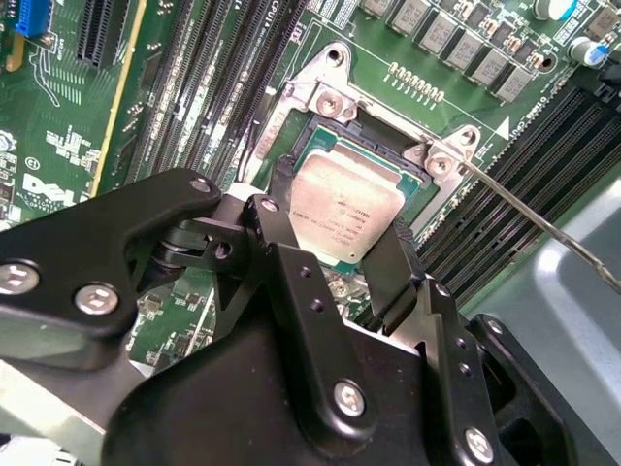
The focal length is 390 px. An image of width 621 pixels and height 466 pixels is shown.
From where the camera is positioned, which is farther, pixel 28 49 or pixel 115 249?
pixel 28 49

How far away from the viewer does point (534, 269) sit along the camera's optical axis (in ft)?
0.552

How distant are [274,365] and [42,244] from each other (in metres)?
0.047

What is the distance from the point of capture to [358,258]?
157mm

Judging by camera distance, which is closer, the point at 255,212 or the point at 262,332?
the point at 262,332

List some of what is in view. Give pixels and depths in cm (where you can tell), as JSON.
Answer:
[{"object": "thin wire locking lever", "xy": [531, 213]}, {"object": "silver-topped cpu", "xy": [340, 209], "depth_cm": 14.4}]

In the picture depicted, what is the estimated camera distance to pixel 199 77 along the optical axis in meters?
0.126

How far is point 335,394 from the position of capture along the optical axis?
62mm

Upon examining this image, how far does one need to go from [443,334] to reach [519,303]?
0.313 feet

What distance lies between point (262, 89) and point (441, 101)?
6.1 cm

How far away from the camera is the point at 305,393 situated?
62mm

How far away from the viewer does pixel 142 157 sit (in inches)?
5.56

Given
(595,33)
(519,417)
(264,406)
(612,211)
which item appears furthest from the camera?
(612,211)

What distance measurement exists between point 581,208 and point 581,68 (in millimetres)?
60

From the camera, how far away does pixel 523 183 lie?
14.8 centimetres

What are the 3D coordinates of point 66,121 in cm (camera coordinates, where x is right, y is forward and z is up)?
(-8.7, 13.6, 3.9)

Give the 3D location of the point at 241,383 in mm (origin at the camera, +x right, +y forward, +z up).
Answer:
(-11, 64, -26)

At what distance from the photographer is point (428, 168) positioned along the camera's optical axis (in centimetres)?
14.2
